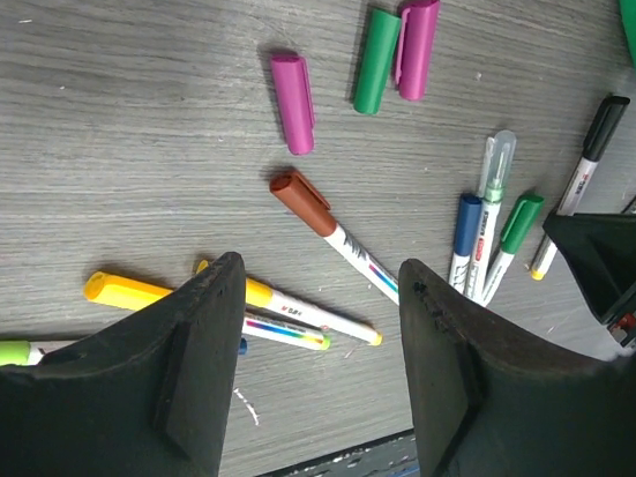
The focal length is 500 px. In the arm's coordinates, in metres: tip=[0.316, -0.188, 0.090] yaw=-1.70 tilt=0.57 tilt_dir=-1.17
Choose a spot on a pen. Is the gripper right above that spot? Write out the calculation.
Pen: at (292, 188)
Spot straight below the gripper: (234, 158)
Error right in the picture ≈ 0.020 m
Error up in the picture ≈ -0.015 m
Picture right, in the arm's axes = (cos(yaw), sin(yaw)) = (cos(-1.70), sin(-1.70)) = (-0.129, -0.992)
Picture up, in the arm's axes = (-sin(yaw), cos(yaw)) = (0.992, -0.129)
Move = error right · picture right + error up · picture up = 0.020 · (-0.129, -0.992) + (-0.015) · (0.992, -0.129) = (-0.017, -0.018) m
Target = tip + move = (0.316, -0.188) + (-0.017, -0.018) = (0.299, -0.206) m
Distance to move = √((-0.017)² + (-0.018)²) = 0.025 m
Lined up (within 0.02 m)? 0.025 ≥ 0.02, so no
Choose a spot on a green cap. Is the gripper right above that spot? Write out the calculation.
Green cap: at (383, 21)
Spot straight below the gripper: (234, 158)
Error right in the picture ≈ 0.059 m
Error up in the picture ≈ 0.050 m
Picture right, in the arm's axes = (cos(yaw), sin(yaw)) = (cos(-1.70), sin(-1.70)) = (-0.129, -0.992)
Picture up, in the arm's axes = (-sin(yaw), cos(yaw)) = (0.992, -0.129)
Move = error right · picture right + error up · picture up = 0.059 · (-0.129, -0.992) + 0.050 · (0.992, -0.129) = (0.042, -0.065) m
Target = tip + move = (0.316, -0.188) + (0.042, -0.065) = (0.358, -0.253) m
Distance to move = √(0.042² + (-0.065)²) = 0.077 m
Lined up (within 0.02 m)? 0.077 ≥ 0.02, so no
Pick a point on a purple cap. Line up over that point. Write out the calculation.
Purple cap: at (420, 12)
Spot straight below the gripper: (234, 158)
Error right in the picture ≈ 0.076 m
Error up in the picture ≈ 0.051 m
Picture right, in the arm's axes = (cos(yaw), sin(yaw)) = (cos(-1.70), sin(-1.70)) = (-0.129, -0.992)
Picture up, in the arm's axes = (-sin(yaw), cos(yaw)) = (0.992, -0.129)
Move = error right · picture right + error up · picture up = 0.076 · (-0.129, -0.992) + 0.051 · (0.992, -0.129) = (0.041, -0.082) m
Target = tip + move = (0.316, -0.188) + (0.041, -0.082) = (0.357, -0.270) m
Distance to move = √(0.041² + (-0.082)²) = 0.092 m
Lined up to begin with (within 0.02 m)? 0.092 ≥ 0.02, so no
